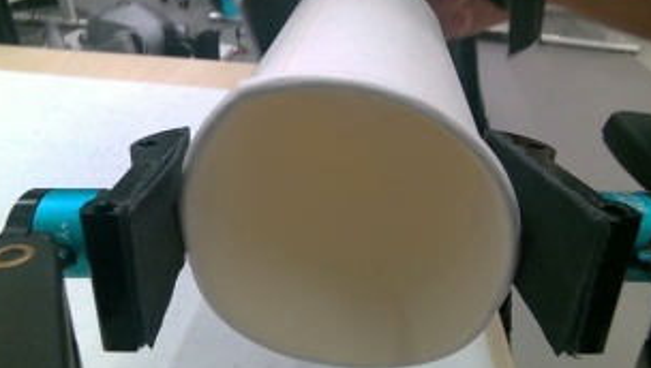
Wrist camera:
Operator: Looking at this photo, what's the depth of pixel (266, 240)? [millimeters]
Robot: 92
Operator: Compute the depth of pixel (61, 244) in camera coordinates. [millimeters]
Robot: 77
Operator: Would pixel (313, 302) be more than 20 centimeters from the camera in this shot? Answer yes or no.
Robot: no
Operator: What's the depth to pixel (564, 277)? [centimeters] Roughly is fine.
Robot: 7
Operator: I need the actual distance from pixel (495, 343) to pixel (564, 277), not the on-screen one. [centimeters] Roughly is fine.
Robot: 17
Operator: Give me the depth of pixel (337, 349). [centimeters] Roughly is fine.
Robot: 10
